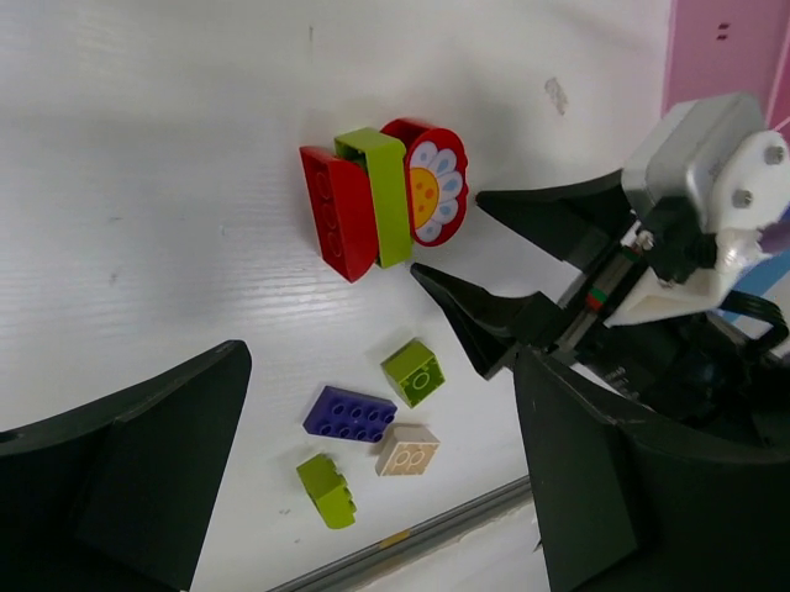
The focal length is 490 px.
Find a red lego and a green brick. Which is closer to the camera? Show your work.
Red lego: at (338, 185), depth ≈ 21.6 cm
Green brick: at (412, 370), depth ≈ 31.7 cm
Comparison: 21.6 < 31.7
Closer: red lego
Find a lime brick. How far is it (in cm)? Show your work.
Location: (325, 484)
Opposite edges: (310, 458), (349, 526)
Apparent span = sqrt((349 - 310)^2 + (526 - 458)^2) = 78 px
Actual span ≈ 5.5 cm
Depth = focal length * actual span / apparent span = 490 * 5.5 / 78 = 34.6 cm
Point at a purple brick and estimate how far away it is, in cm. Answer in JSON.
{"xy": [343, 413], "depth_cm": 31.5}
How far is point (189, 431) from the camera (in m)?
0.110
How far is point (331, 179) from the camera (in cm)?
21.3
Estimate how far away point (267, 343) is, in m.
0.270
